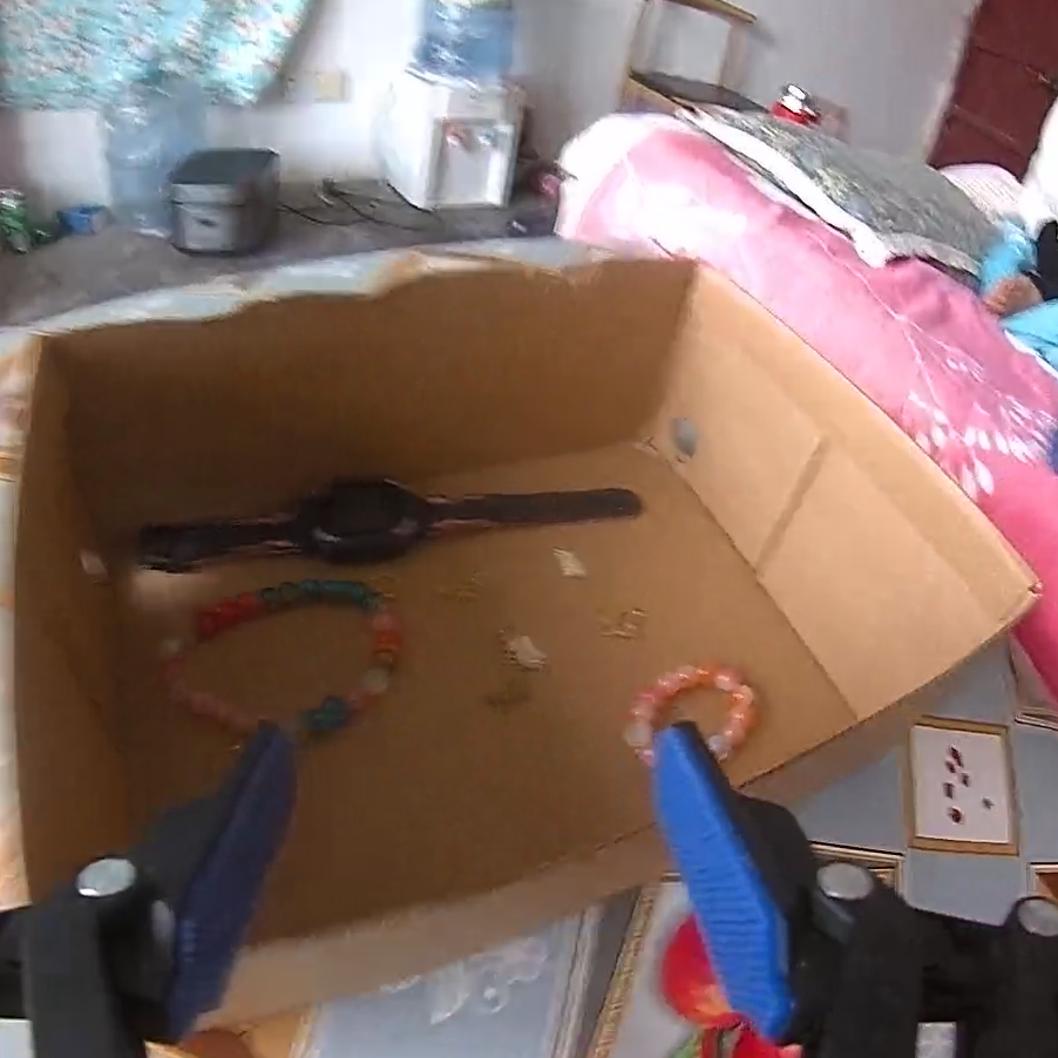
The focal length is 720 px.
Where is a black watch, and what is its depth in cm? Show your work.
Location: (357, 517)
Endpoints: (143, 530), (640, 510)
Span in pixels = √((640 - 143)² + (530 - 510)²) = 497 px
Actual span ≈ 23.6 cm
Depth = focal length × actual span / span in pixels = 720 × 23.6 / 497 = 34.2 cm
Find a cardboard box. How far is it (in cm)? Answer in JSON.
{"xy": [800, 549], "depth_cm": 30.3}
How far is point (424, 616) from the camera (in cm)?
29.9
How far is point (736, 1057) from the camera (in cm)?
19.0
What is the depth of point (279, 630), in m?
0.283
